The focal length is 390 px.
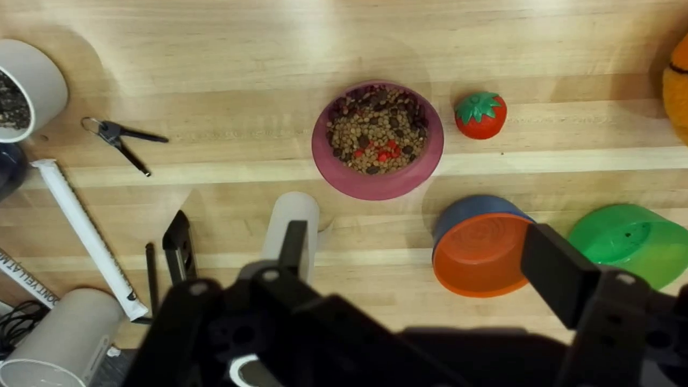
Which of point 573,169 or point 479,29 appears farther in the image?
point 573,169

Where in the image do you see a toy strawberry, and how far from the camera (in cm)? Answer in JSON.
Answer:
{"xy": [486, 121], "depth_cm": 34.6}

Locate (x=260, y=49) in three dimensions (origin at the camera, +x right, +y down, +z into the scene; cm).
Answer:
(-7.5, -13.1, 35.5)

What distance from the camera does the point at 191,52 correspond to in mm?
359

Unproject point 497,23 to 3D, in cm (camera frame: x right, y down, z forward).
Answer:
(13.1, -14.6, 33.7)

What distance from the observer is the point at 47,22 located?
348mm

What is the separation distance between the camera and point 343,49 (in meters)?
0.353

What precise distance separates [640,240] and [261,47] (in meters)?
0.473

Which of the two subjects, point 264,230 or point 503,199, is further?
point 264,230

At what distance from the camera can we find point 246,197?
449 millimetres

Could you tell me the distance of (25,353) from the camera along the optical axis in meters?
0.447

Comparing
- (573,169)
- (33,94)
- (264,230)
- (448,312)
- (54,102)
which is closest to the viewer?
(33,94)

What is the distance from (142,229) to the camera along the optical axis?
48.1 cm

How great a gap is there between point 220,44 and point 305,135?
0.373 feet

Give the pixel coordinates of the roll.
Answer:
[287, 217]

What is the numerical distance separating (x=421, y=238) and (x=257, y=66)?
0.267 m

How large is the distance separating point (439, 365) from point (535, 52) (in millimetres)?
353

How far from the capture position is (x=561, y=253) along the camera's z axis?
133 millimetres

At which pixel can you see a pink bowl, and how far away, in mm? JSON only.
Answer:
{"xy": [379, 185], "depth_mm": 399}

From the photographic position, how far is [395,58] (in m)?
0.356
